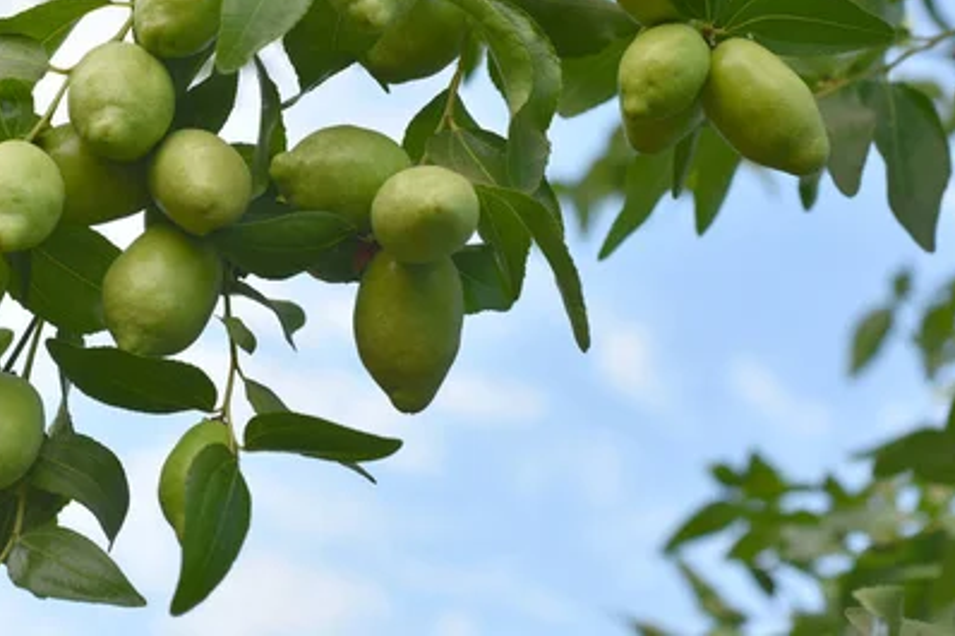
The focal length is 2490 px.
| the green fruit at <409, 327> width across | 0.021 meters. |
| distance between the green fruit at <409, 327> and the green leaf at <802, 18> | 0.112 meters. |
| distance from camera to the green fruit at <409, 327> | 0.496 meters. |
